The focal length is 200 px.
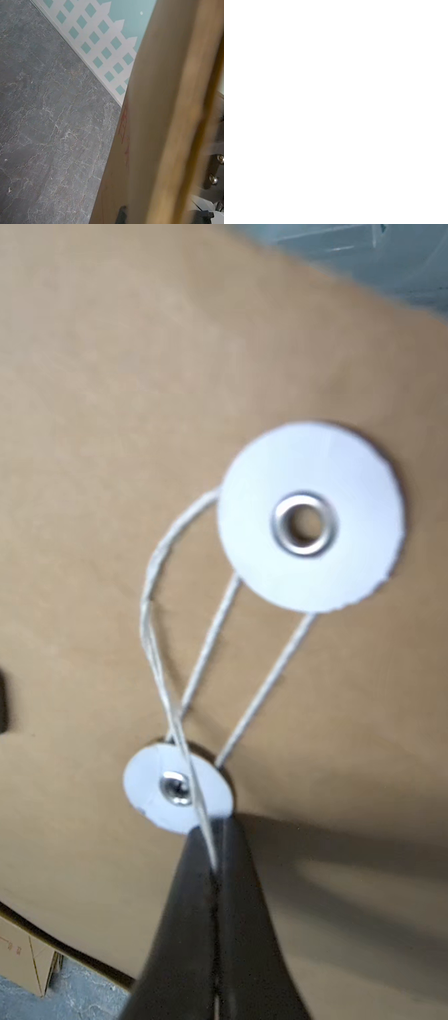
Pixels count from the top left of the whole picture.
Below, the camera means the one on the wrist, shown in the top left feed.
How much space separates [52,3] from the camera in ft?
2.206

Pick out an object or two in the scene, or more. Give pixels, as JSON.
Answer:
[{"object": "bag", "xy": [168, 118]}]

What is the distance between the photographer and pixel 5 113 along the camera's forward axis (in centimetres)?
40.2

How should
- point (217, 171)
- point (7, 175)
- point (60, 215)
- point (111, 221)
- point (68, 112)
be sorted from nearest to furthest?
point (111, 221)
point (217, 171)
point (7, 175)
point (60, 215)
point (68, 112)

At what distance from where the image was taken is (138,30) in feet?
1.942

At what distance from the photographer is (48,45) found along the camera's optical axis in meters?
0.565

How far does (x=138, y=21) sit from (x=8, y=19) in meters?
0.343

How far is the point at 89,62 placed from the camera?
2.363 ft

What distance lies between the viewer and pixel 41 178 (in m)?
0.388

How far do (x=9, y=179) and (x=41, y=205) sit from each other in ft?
0.221

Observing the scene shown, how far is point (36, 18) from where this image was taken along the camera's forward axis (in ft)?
1.908

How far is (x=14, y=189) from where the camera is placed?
0.352m

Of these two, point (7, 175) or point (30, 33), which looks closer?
point (7, 175)

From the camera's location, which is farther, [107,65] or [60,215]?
[107,65]

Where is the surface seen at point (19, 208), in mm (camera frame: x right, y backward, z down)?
(-147, -344, 147)

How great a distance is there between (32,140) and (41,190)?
91 mm

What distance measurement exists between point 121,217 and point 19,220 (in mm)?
324

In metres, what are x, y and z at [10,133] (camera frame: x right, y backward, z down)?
(-0.184, -0.390, 0.037)
